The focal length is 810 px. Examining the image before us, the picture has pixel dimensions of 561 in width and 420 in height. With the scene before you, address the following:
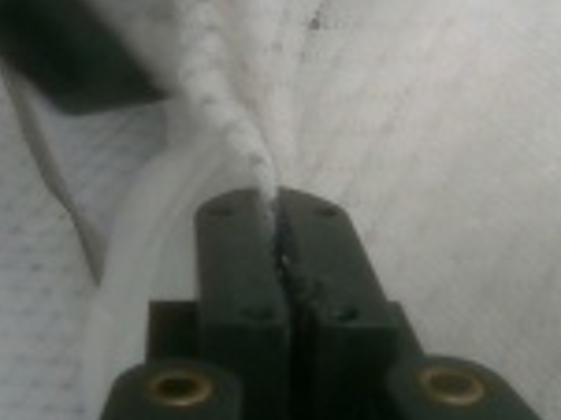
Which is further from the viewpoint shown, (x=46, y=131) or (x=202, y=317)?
(x=46, y=131)

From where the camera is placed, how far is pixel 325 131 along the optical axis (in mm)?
170

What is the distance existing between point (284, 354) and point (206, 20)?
0.250 feet

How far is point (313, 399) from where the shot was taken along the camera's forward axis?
81 mm

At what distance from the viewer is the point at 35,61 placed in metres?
0.148

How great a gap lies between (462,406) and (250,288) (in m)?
0.026

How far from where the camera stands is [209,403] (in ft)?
0.226

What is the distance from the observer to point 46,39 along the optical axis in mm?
146

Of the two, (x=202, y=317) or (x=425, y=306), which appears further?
(x=425, y=306)

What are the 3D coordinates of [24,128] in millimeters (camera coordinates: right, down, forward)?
(-67, -21, 204)

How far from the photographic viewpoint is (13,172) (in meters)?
0.202

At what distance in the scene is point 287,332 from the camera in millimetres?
81

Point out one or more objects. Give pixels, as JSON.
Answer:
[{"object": "cord", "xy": [42, 154]}]

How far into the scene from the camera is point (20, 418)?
0.186 meters

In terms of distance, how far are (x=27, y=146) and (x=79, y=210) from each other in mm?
22

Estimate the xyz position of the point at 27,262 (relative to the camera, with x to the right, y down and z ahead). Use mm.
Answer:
(-64, 13, 198)
